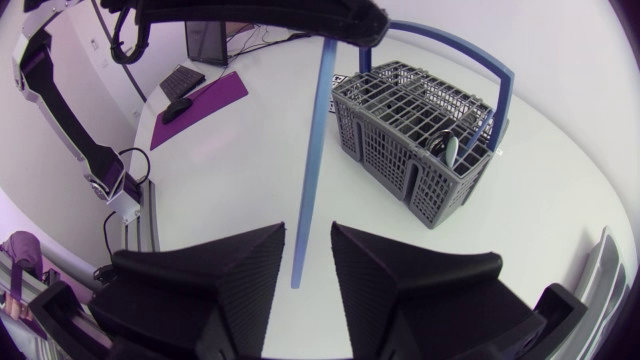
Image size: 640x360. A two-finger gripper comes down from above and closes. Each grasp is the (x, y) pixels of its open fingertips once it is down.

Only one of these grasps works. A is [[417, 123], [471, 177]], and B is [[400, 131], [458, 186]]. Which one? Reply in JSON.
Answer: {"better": "A", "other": "misses"}

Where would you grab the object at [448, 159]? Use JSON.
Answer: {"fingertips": [[432, 150], [461, 141]]}

